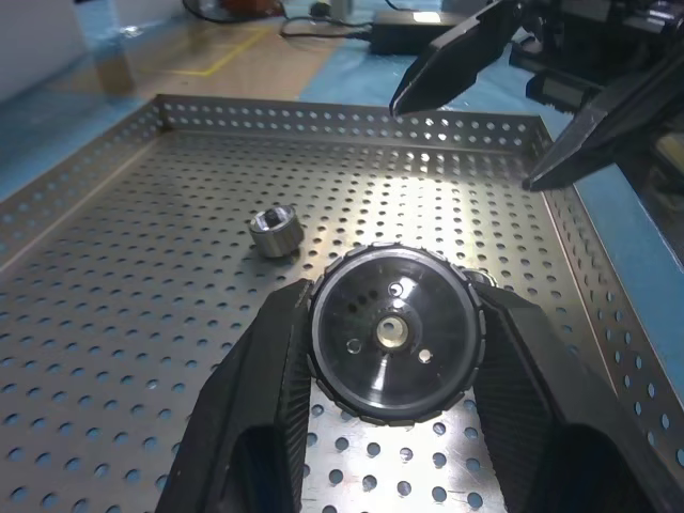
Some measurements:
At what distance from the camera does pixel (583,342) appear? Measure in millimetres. 233 millimetres.
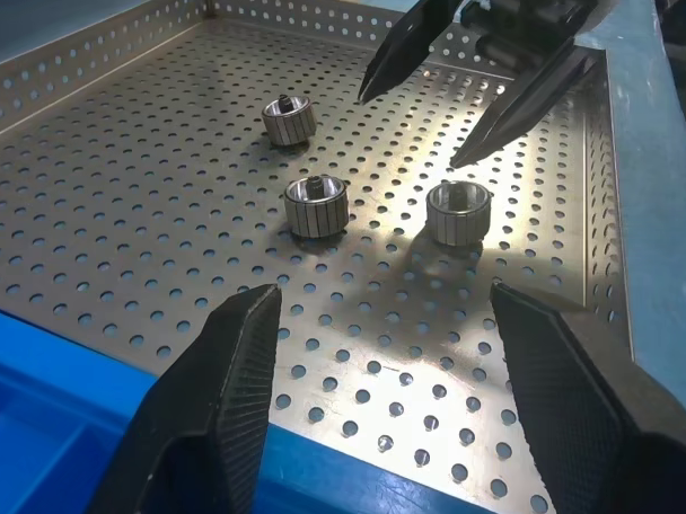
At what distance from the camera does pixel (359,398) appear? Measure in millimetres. 183 millimetres.
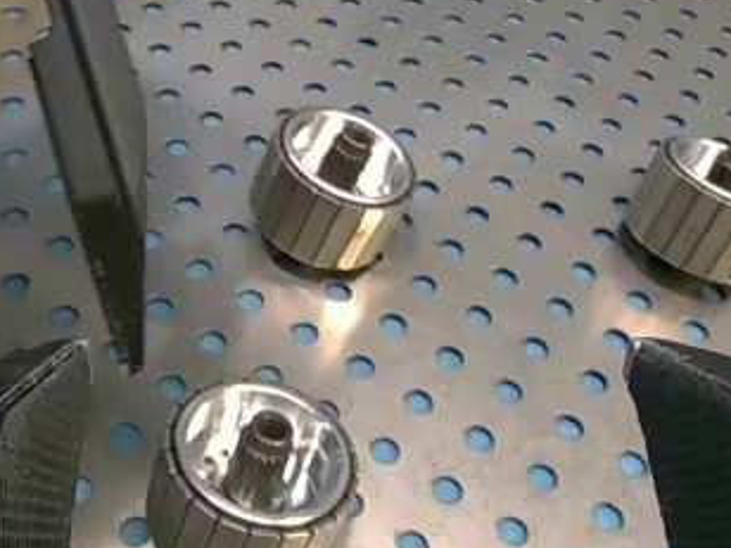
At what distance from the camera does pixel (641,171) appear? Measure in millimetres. 271 millimetres.
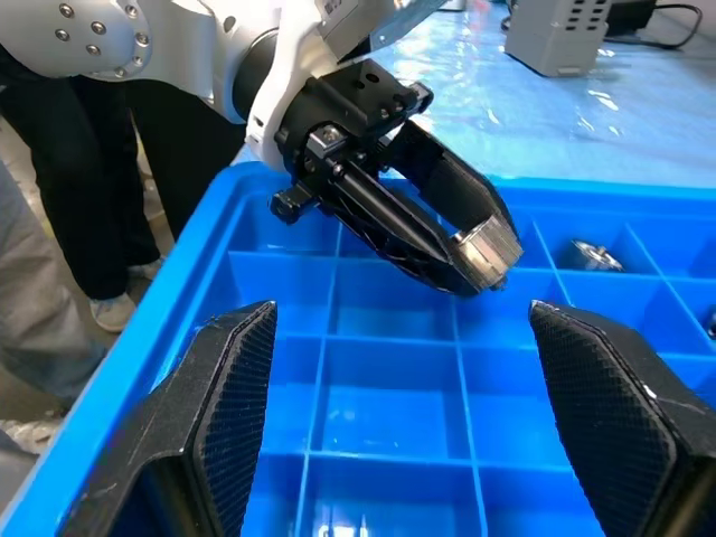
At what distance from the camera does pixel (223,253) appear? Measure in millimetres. 206 millimetres.
